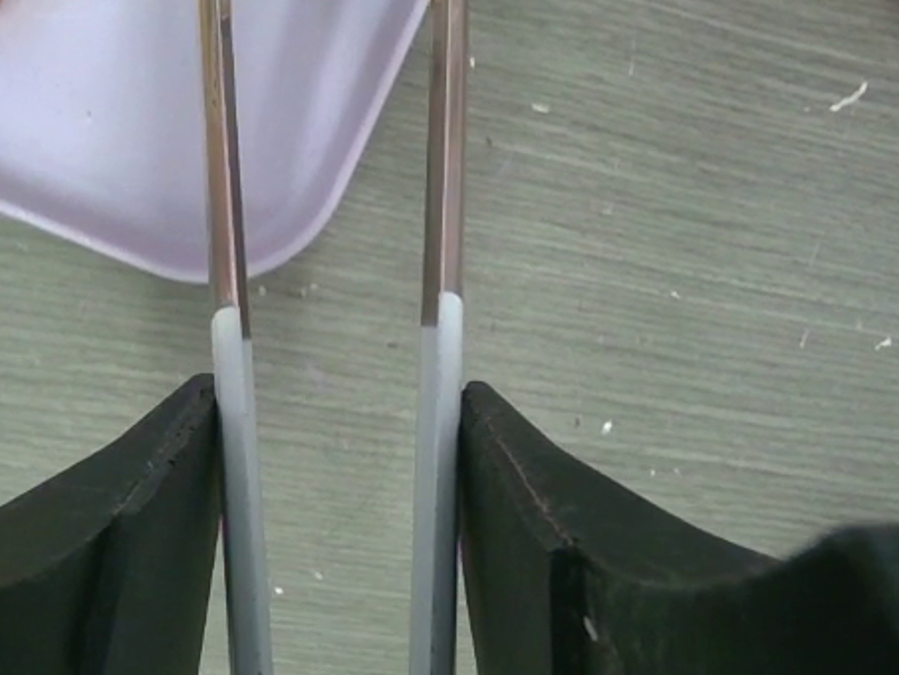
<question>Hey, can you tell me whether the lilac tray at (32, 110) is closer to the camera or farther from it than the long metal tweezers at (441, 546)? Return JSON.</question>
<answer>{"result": "farther"}</answer>
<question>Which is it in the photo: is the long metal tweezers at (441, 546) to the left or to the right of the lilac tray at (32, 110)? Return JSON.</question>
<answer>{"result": "right"}</answer>
